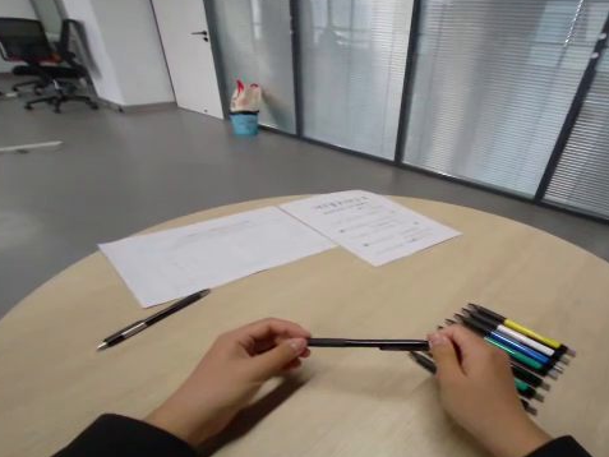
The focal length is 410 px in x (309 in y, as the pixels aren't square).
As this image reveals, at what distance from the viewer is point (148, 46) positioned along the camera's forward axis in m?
4.701

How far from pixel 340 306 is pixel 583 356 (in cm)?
30.5

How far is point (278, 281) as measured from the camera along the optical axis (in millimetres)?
594

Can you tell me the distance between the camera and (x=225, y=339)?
397 mm

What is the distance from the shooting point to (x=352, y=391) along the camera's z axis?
41.3 centimetres

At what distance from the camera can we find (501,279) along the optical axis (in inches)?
22.35

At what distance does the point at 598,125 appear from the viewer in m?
3.482

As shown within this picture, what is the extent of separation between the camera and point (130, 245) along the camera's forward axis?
0.698 metres

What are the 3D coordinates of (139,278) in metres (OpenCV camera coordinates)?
(-0.215, 0.091, 0.611)

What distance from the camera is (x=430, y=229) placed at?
716 mm

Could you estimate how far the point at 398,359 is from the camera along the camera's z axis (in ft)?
1.466

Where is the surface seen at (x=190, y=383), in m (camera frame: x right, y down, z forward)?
(-0.088, 0.168, 0.356)

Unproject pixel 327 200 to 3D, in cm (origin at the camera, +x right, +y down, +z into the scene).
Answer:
(5.6, -7.7, 84.9)
